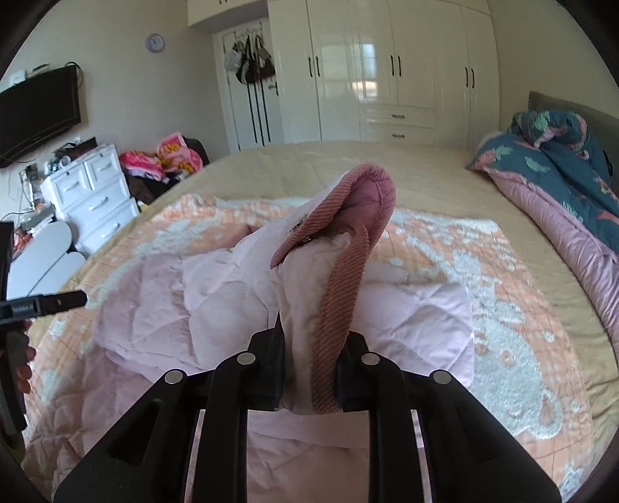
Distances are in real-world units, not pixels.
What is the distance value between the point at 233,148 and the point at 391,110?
221.4cm

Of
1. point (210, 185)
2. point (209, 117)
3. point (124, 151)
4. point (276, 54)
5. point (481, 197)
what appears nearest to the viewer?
point (481, 197)

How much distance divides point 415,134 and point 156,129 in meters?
2.554

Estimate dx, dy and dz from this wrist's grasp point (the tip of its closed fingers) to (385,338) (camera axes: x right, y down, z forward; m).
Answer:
(0.077, 0.049, 0.091)

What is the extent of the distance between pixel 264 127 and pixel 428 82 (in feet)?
6.808

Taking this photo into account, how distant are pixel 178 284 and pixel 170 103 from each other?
251.0cm

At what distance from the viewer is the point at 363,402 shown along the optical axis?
2.45 inches

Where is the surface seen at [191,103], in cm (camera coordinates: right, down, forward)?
(-133.4, -172.7, 206.9)

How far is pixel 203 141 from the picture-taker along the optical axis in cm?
245.2

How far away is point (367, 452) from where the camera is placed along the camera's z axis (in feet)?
0.491

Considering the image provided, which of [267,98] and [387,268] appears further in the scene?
[267,98]

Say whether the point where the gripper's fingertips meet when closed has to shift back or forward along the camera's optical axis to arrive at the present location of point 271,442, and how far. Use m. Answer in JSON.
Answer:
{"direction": "forward", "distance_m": 0.038}

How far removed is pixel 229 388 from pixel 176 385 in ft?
0.059

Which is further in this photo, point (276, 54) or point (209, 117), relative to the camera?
point (209, 117)

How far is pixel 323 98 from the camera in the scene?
2005 millimetres

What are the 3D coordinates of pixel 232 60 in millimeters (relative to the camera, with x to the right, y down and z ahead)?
(-969, -2484, 2165)

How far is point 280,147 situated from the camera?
1.339 metres

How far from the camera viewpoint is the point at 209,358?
19.3 centimetres

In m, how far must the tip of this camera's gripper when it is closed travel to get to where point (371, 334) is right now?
0.125

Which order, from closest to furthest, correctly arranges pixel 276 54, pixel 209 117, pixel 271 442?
pixel 271 442
pixel 276 54
pixel 209 117

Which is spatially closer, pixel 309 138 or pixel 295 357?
pixel 295 357

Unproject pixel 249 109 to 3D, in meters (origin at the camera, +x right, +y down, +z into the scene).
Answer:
(-0.770, -1.908, 2.653)

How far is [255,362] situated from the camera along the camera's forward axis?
0.235ft

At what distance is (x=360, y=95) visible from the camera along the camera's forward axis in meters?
1.909

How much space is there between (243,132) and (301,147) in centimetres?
209.0

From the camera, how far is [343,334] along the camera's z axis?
0.279ft

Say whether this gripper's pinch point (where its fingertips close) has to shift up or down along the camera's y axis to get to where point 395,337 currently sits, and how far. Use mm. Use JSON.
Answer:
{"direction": "down", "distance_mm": 47}
